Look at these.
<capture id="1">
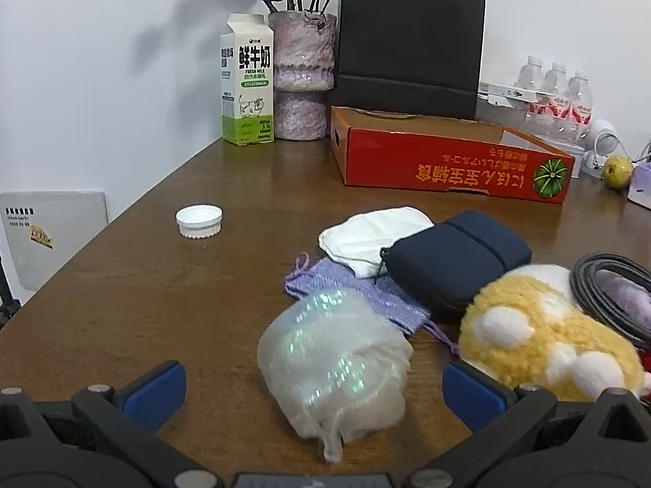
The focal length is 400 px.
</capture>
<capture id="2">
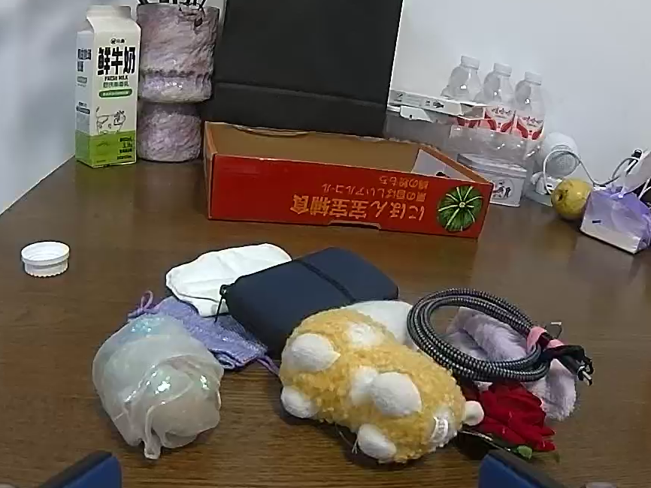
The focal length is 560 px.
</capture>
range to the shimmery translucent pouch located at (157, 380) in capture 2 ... 24.9 cm.
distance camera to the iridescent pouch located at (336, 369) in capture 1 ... 14.3 cm.
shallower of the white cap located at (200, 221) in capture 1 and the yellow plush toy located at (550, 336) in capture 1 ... The yellow plush toy.
